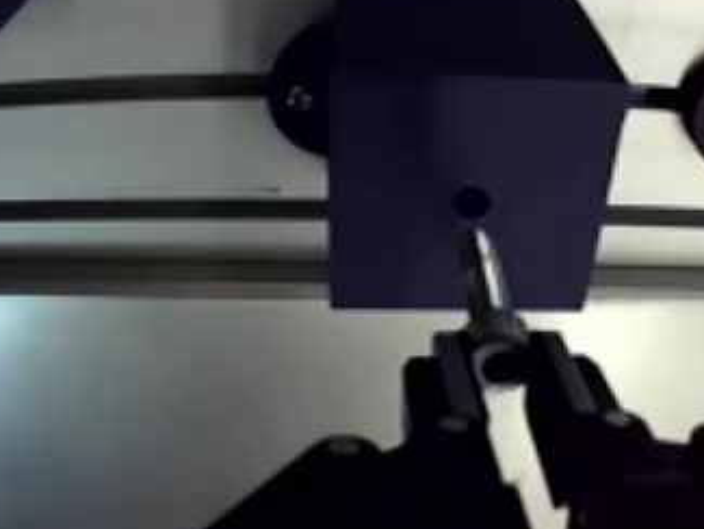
**Question:** which one closer to camera, pixel (35, 263) or the dark cube block @ (466, 139)?
**Answer:** the dark cube block @ (466, 139)

**Question:** which one closer to camera, pixel (174, 185) or pixel (473, 350)?
**Answer:** pixel (473, 350)

**Question:** which one closer to camera, pixel (232, 282) or pixel (74, 447)?
**Answer:** pixel (232, 282)

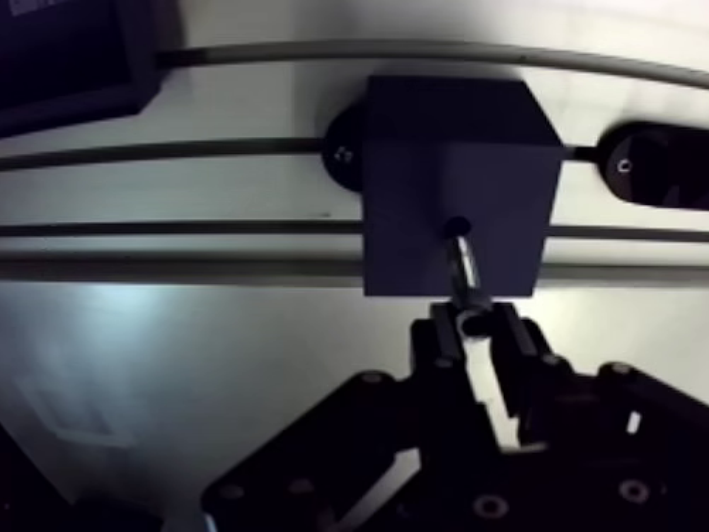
**Question:** which one closer to camera, the shiny metal bolt @ (463, 266) or pixel (78, 227)?
**Answer:** the shiny metal bolt @ (463, 266)

**Question:** which one closer to camera, pixel (120, 180) or the matte cuboid block @ (409, 133)?
**Answer:** the matte cuboid block @ (409, 133)

**Question:** which one closer to camera, pixel (262, 181) or pixel (248, 306)?
**Answer:** pixel (262, 181)

